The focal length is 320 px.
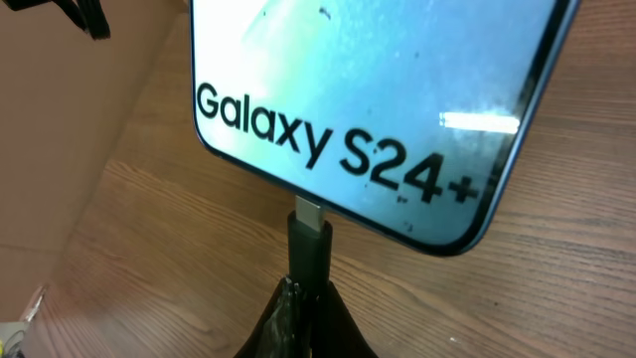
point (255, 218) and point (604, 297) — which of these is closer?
point (604, 297)

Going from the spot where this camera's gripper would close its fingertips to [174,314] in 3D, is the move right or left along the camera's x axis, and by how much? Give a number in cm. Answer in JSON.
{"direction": "left", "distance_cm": 21.5}

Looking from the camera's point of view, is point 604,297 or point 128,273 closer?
point 604,297

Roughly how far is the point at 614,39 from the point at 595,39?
0.01 metres

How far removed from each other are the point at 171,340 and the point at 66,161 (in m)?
0.46

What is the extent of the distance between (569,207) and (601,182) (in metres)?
0.04

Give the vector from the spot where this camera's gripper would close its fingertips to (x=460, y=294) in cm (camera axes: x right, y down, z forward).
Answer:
(14.6, 8.2, 22.5)

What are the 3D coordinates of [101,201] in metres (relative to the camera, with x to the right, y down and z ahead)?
(-0.459, 0.051, 0.689)

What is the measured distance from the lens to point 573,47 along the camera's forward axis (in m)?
0.34

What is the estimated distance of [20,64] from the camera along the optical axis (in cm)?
58.1

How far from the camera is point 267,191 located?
1.560 feet

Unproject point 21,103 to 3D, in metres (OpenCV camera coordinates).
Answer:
(-0.547, -0.137, 0.595)

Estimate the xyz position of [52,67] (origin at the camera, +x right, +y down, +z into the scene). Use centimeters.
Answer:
(-50.8, -21.3, 61.6)

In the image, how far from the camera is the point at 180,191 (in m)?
0.57

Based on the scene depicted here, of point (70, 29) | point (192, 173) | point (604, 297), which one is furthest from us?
point (70, 29)

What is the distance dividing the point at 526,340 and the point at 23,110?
33.29 inches

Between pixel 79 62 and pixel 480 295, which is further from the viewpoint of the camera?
pixel 79 62

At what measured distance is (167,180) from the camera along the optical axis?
0.60 meters

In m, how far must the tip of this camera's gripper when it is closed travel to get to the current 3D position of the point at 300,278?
0.01

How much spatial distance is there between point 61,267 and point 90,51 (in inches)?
18.26

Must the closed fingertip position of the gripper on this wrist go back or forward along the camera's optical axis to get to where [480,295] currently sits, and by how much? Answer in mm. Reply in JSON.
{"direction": "forward", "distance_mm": 217}

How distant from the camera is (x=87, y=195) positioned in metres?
0.72

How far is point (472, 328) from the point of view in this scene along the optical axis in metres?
0.31

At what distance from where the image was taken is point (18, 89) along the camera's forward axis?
23.10 inches

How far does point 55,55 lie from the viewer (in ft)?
2.02

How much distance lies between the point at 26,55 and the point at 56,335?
53.3cm

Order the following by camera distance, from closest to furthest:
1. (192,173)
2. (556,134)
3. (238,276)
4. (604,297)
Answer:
(604,297) < (556,134) < (238,276) < (192,173)
